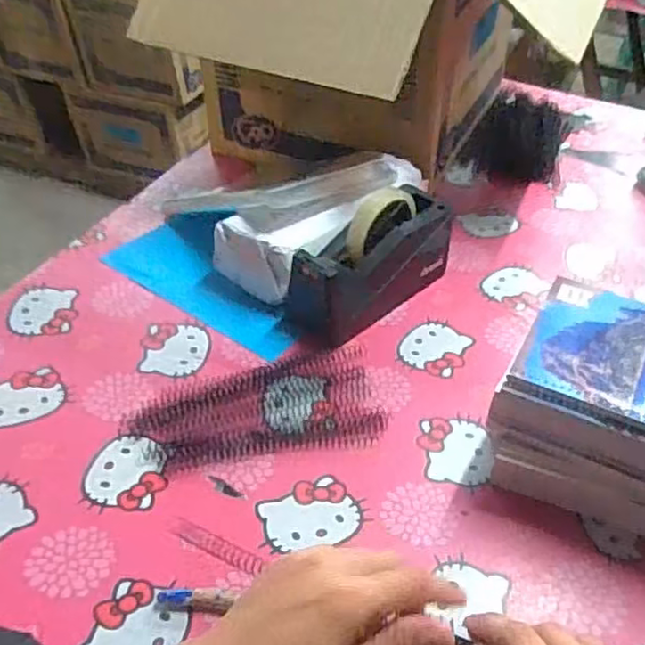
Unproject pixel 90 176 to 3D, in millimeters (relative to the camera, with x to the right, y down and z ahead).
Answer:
(-902, -560, 2765)

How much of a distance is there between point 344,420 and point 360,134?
0.44m

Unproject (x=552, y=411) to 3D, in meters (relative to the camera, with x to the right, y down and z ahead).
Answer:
(0.182, 0.070, 0.500)

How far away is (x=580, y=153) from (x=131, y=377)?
2.617 ft

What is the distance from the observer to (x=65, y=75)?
2549 millimetres

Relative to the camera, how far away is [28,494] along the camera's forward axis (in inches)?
22.99

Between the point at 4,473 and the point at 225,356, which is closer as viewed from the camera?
the point at 4,473

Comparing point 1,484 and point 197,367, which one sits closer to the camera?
point 1,484

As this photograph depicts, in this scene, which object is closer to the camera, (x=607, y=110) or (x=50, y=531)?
(x=50, y=531)

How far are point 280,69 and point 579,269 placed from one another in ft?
1.44

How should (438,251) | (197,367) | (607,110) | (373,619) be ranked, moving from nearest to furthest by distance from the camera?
1. (373,619)
2. (197,367)
3. (438,251)
4. (607,110)

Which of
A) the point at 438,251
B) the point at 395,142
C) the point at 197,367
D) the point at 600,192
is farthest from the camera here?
the point at 600,192

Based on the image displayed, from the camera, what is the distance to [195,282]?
815 mm

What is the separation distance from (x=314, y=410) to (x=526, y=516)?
226mm

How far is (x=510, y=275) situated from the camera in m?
0.83

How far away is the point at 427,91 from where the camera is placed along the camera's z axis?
83.0 centimetres

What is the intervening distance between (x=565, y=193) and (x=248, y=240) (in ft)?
1.65

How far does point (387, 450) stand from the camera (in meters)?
0.61

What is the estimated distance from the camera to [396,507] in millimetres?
562

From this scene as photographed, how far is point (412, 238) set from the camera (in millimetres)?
743

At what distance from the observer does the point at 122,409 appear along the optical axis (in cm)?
65.5

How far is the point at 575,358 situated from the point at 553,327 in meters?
0.04

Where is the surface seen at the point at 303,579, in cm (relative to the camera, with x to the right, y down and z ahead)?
(-0.9, 12.8, 31.8)
